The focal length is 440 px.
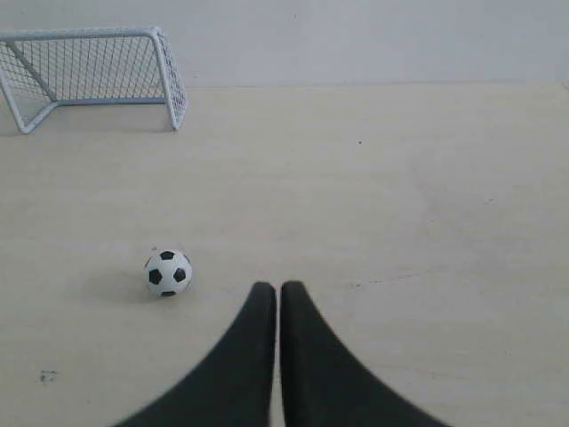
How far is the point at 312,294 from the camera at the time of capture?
0.339 metres

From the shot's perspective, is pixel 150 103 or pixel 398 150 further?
pixel 150 103

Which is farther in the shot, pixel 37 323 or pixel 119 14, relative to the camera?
pixel 119 14

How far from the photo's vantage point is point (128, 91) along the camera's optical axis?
0.669m

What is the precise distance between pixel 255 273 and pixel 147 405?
124mm

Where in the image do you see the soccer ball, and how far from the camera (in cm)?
[167,271], 32.5 cm

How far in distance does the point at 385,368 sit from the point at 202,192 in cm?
25.4

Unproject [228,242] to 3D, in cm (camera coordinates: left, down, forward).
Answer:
(4.8, 4.2, 39.1)

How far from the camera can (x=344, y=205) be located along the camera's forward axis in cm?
42.9

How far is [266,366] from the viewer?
77mm

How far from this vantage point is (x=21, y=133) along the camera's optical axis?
583 millimetres

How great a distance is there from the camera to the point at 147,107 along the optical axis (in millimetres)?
639

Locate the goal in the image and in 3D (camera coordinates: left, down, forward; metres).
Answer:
(99, 76), at (0.276, -0.180, 0.664)

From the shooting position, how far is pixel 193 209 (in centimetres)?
43.3

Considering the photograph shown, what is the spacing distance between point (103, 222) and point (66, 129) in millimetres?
235

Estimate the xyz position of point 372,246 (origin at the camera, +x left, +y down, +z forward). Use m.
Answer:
(-0.078, 0.044, 0.380)

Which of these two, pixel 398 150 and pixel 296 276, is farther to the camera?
pixel 398 150

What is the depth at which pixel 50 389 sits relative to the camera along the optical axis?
0.285 meters

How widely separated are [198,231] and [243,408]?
35.1cm
